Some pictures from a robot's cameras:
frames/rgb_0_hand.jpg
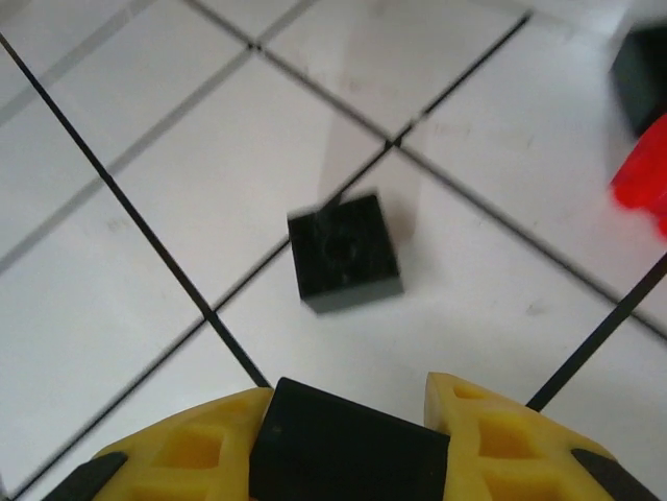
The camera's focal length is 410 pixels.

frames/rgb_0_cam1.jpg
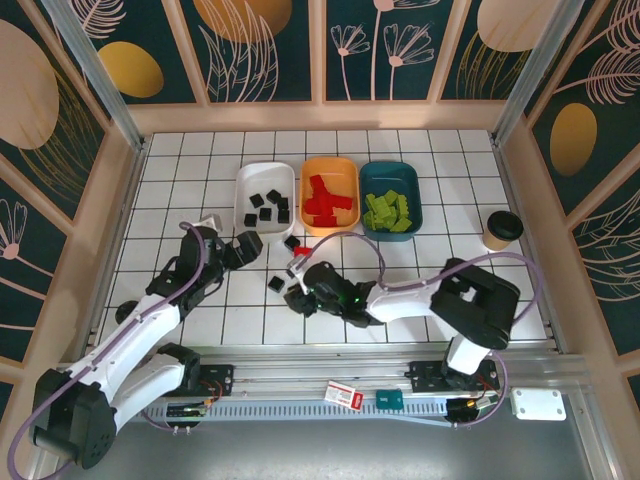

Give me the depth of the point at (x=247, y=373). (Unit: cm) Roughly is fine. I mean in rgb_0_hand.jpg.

Approx. 15 cm.

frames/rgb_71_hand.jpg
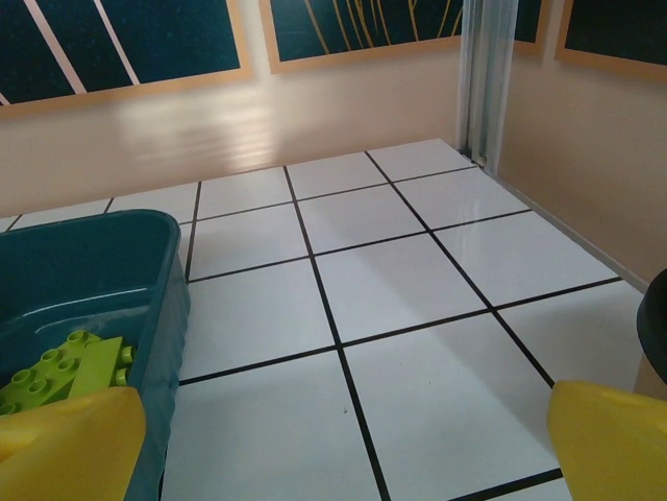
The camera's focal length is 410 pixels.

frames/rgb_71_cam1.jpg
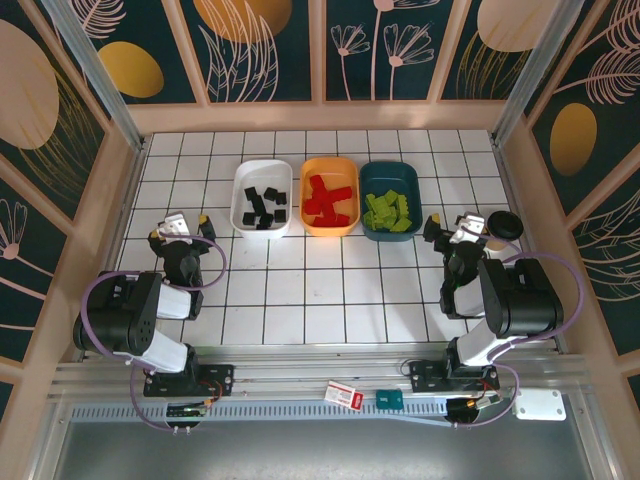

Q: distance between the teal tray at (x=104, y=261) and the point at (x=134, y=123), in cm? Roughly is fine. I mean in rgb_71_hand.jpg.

Approx. 22 cm.

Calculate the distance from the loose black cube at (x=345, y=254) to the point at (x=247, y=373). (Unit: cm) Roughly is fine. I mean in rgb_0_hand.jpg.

Approx. 6 cm.

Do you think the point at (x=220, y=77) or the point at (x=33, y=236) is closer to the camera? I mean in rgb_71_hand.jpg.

The point at (x=33, y=236).

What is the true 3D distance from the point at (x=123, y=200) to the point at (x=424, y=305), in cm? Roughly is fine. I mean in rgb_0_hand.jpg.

Approx. 15 cm.

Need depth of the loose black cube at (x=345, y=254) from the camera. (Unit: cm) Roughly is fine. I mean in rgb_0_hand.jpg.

Approx. 13 cm.

